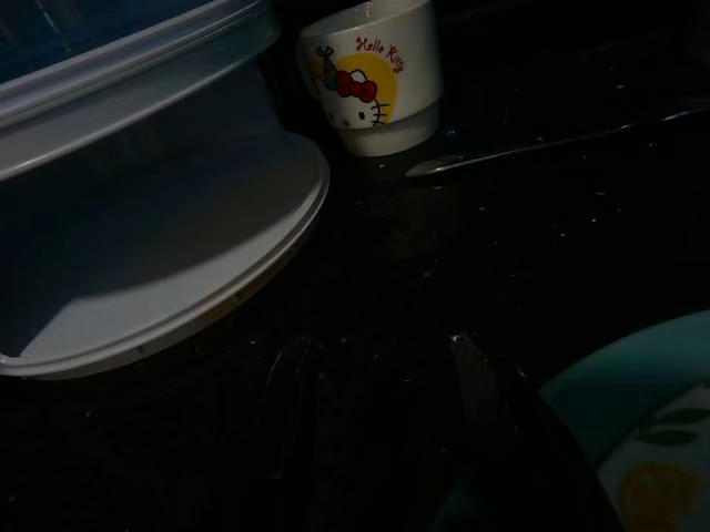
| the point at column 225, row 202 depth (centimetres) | 27.1 |
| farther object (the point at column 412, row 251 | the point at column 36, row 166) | point at column 412, row 251 |
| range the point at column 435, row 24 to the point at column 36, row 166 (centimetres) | 22.6 |
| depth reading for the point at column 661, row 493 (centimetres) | 10.6 |
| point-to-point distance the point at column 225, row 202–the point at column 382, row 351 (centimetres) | 14.8 |
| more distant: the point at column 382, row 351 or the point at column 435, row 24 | point at column 435, row 24 |
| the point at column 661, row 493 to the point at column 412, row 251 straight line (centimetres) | 13.8 |
